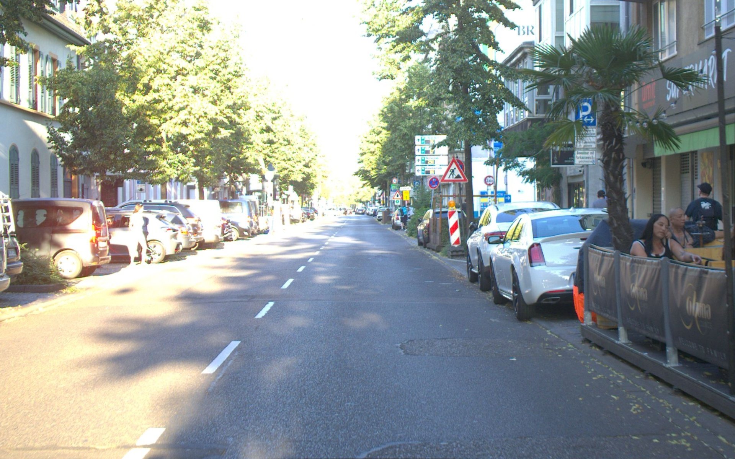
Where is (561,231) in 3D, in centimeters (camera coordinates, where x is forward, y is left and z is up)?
(1800, -269, -9)

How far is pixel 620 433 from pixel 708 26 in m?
20.7

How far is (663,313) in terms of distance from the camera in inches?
444

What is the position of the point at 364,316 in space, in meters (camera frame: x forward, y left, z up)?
(18.48, 0.01, -1.29)

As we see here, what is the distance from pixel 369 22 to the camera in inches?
1541

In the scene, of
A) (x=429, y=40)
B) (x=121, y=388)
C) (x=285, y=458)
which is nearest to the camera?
(x=285, y=458)

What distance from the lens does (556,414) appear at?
32.0 feet

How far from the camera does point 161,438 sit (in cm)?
871

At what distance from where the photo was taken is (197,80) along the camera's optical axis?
5131cm

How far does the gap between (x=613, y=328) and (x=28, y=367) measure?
20.2 feet

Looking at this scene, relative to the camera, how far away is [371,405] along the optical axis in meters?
10.2

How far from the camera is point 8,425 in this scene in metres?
9.41

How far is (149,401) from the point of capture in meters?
10.4

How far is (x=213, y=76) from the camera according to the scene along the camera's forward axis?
50552 mm

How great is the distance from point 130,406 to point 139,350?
4.16 meters

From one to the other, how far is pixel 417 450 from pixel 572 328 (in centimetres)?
883

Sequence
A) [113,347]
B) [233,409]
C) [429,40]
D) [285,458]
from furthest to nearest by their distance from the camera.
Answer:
[429,40] → [113,347] → [233,409] → [285,458]

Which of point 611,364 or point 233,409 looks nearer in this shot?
point 233,409

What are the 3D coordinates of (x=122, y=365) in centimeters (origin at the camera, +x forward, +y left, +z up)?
(1299, 241, -138)

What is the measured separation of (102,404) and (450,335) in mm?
6508

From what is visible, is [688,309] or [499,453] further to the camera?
[688,309]

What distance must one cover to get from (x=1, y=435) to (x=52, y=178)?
4388 cm

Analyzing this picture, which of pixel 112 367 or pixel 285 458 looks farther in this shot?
pixel 112 367
